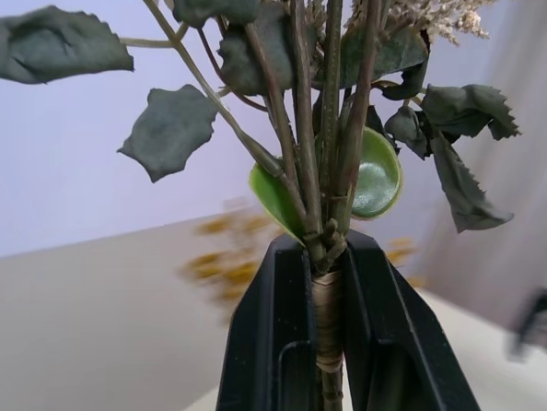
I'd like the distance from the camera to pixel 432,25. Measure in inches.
3.6 in.
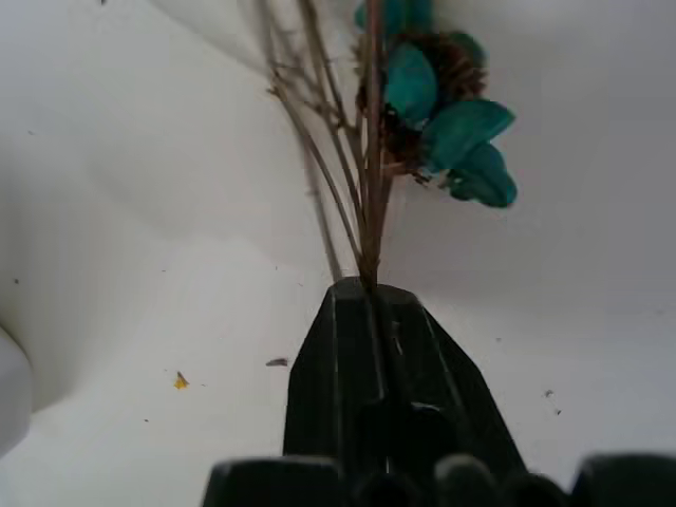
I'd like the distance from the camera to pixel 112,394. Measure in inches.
5.7 in.
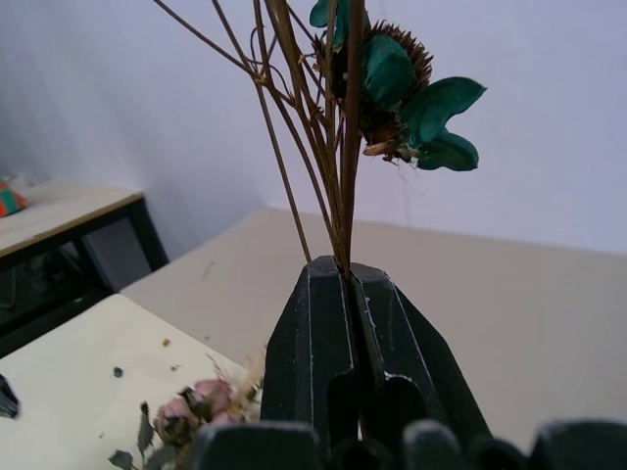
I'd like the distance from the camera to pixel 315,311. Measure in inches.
2.8 in.
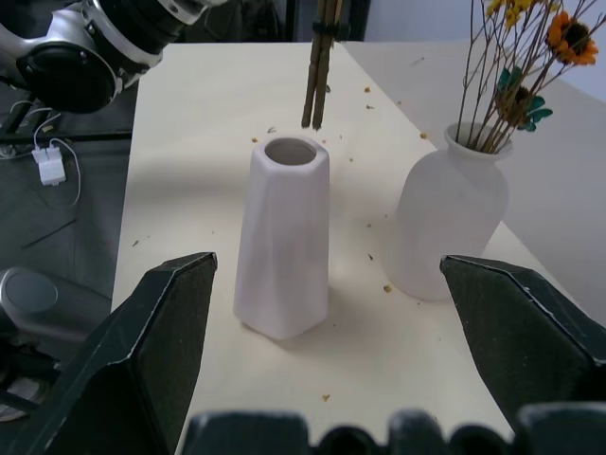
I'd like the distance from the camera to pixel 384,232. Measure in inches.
15.1 in.
